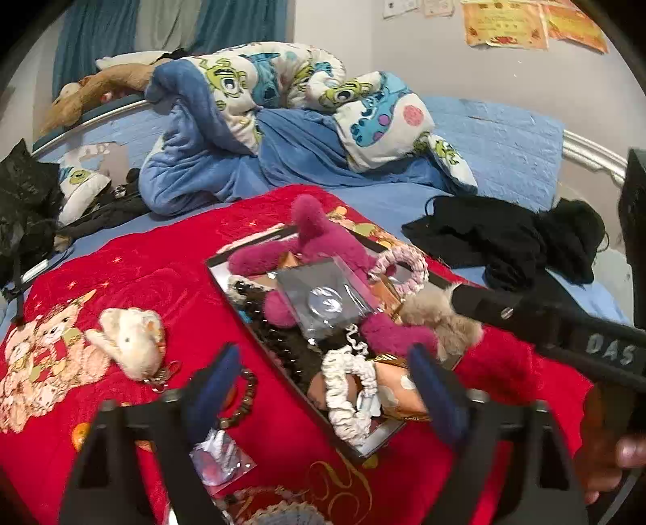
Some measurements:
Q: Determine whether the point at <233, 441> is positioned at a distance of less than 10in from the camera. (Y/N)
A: Y
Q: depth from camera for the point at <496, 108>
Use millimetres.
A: It's 570mm away.
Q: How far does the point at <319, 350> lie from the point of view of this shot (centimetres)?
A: Depth: 20.6cm.
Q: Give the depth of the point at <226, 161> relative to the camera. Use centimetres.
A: 68.2cm or so.
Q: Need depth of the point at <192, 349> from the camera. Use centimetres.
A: It's roughly 24.7cm from the lens.
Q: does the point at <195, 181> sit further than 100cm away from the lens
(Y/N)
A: N
